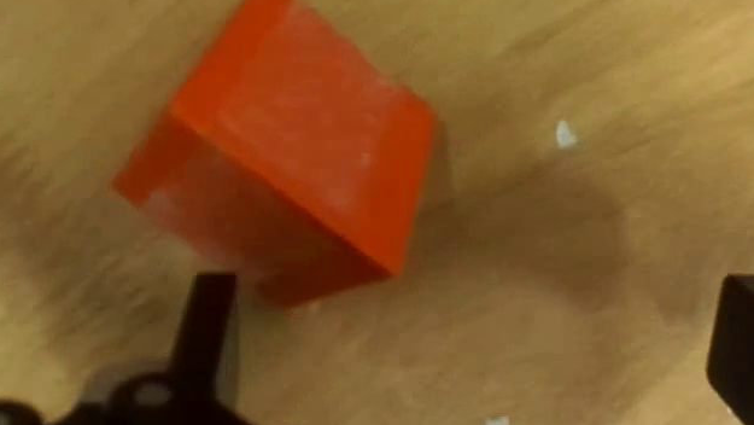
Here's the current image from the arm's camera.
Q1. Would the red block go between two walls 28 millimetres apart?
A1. No.

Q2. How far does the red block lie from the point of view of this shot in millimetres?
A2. 129 millimetres.

